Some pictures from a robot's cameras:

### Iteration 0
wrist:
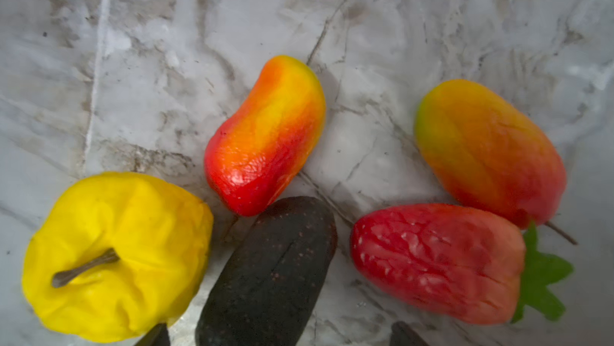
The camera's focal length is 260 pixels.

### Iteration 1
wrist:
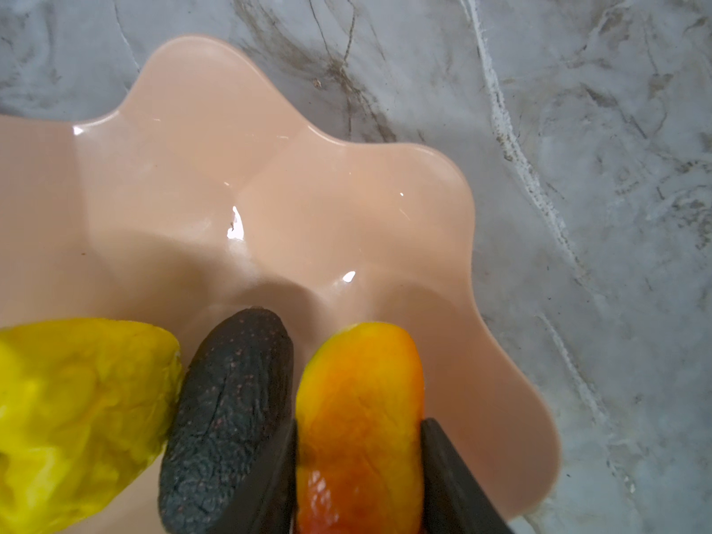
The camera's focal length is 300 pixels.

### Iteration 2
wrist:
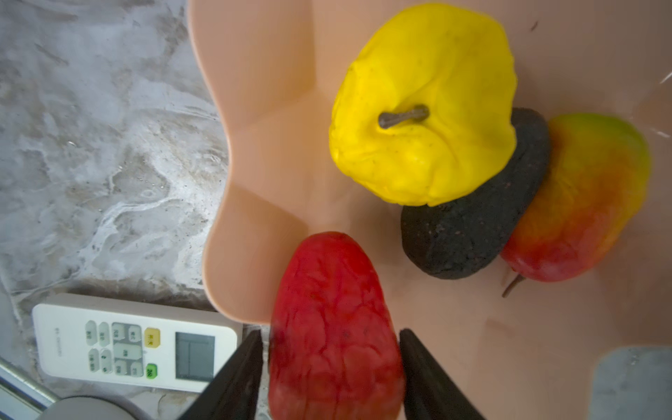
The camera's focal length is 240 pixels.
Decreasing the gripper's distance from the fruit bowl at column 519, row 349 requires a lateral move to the right.
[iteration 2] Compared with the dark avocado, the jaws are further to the left in the image.
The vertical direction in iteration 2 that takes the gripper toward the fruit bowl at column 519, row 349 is down.
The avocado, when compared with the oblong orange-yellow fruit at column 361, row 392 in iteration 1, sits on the left.
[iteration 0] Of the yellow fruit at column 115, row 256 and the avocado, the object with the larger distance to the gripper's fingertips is the yellow fruit.
